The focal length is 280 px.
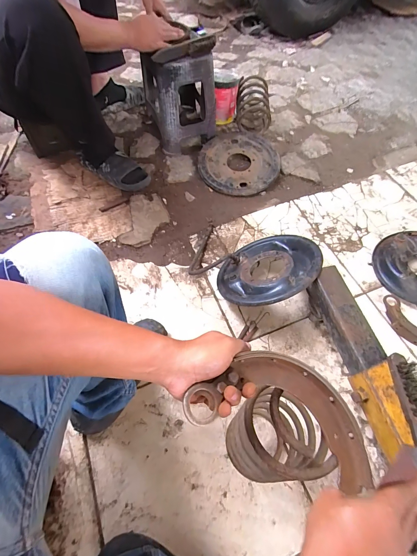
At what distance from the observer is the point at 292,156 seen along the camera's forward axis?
105.3 cm

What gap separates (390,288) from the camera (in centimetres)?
77.1

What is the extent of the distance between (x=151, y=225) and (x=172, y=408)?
1.818 feet

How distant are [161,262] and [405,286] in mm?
694

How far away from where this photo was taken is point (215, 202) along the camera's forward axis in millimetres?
991

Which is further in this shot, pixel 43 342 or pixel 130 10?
pixel 130 10

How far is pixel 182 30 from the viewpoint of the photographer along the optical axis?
2.844ft

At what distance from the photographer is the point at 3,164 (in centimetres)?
103.9

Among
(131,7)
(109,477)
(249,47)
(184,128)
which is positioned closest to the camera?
(109,477)

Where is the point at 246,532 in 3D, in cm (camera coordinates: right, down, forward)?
(7.3, 49.2, 53.5)

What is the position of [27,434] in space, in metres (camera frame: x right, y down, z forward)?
(-0.190, 0.165, 0.291)

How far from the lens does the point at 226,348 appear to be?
0.311 meters

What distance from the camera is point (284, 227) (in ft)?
3.031

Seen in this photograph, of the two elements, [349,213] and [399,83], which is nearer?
[349,213]

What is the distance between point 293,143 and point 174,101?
1.656 feet

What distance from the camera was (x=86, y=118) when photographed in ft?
2.564

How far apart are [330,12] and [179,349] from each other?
203.0cm

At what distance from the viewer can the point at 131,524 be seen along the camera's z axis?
54.2 cm

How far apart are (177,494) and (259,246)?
24.76 inches

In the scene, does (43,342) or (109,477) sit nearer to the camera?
(43,342)

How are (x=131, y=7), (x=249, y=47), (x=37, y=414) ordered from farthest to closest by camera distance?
1. (x=131, y=7)
2. (x=249, y=47)
3. (x=37, y=414)

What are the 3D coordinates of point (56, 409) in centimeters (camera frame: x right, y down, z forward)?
(-17.5, 15.1, 31.8)

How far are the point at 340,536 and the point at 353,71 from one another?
5.989ft
